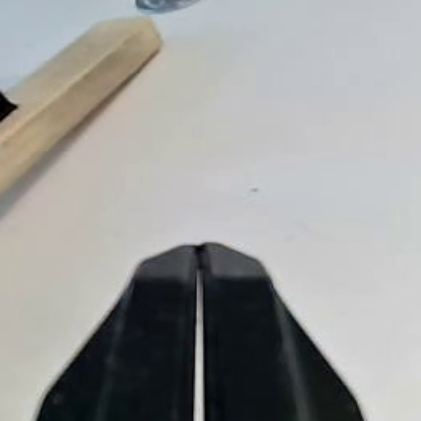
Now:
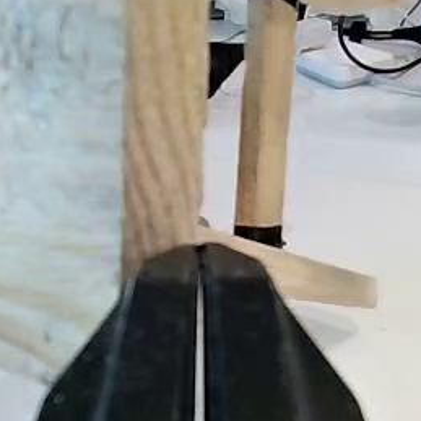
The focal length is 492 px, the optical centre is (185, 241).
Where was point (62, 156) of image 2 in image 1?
out of view
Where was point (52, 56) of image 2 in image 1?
out of view
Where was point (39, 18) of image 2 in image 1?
out of view
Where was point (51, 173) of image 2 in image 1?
out of view
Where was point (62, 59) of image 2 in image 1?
out of view
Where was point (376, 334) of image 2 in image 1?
out of view
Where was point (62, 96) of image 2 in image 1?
out of view
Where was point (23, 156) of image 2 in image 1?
out of view
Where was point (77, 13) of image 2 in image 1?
out of view
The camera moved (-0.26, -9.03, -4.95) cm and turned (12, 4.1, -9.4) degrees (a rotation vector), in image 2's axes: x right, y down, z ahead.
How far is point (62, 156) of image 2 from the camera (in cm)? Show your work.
Match in image 1: out of view, so can't triangulate
Estimated depth ≈ 10.7 cm
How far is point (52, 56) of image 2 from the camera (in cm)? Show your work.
Match in image 1: out of view, so can't triangulate
Estimated depth ≈ 10.5 cm
